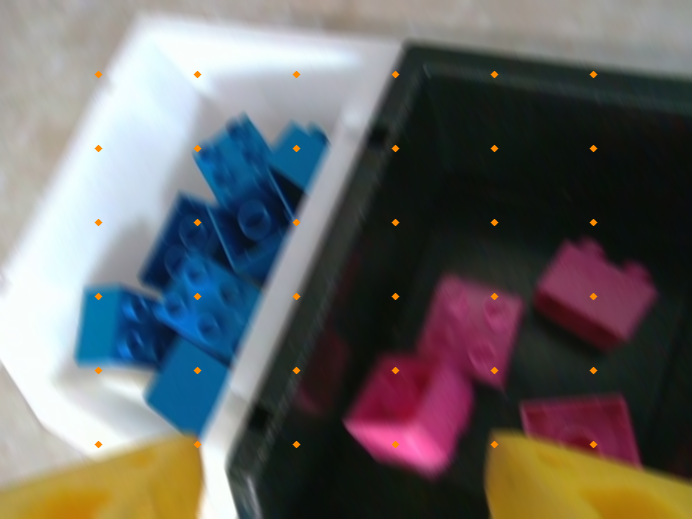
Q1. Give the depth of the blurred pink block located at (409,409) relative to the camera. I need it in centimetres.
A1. 16.8 centimetres

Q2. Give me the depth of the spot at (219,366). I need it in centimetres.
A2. 19.1 centimetres

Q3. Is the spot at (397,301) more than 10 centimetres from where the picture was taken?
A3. yes

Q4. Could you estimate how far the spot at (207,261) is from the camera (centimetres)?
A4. 19.6 centimetres

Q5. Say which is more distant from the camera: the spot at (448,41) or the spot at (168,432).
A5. the spot at (448,41)

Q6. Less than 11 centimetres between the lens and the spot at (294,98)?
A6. no

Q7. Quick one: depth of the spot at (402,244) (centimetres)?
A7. 17.5 centimetres

